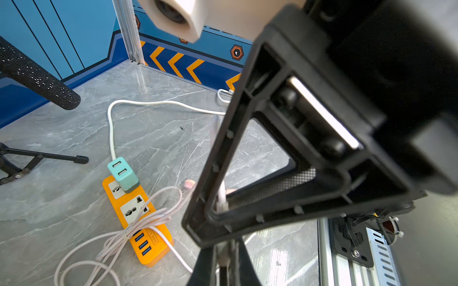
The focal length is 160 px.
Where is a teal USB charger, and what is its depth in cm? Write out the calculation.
Position in the image: (122, 174)
Edge pixels: (114, 160), (133, 189)
Apparent span = √((133 − 114)² + (189 − 160)²) = 35 px
True span ≈ 5.6 cm
Distance from the camera = focal length × true span ÷ apparent span = 160 × 5.6 ÷ 35 = 25.6 cm
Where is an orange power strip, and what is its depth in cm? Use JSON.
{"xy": [153, 239], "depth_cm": 24.3}
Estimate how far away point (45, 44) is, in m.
0.406
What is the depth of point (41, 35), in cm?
39.4
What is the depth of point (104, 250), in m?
0.251
